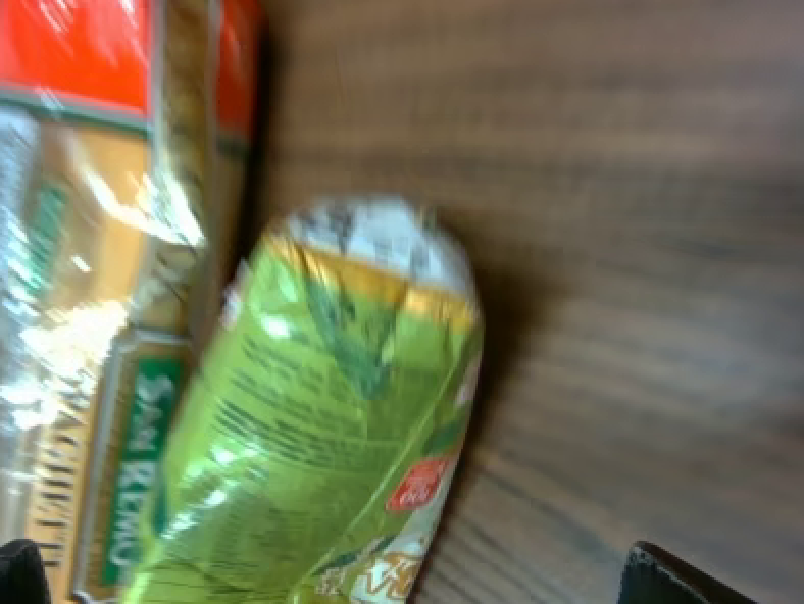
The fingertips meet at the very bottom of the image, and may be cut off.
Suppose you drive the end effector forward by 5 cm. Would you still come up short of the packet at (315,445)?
No

